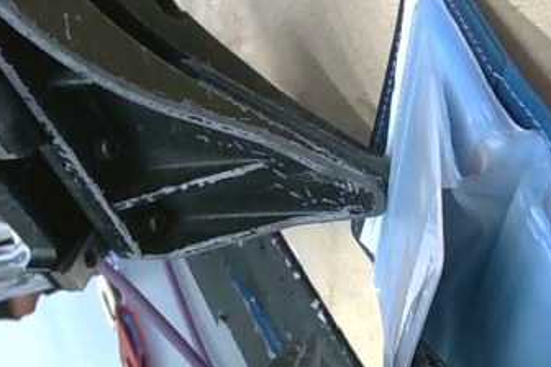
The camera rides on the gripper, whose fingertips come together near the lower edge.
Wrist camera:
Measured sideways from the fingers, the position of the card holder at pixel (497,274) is 3.1 cm right.
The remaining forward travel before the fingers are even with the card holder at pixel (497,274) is 0.7 cm.
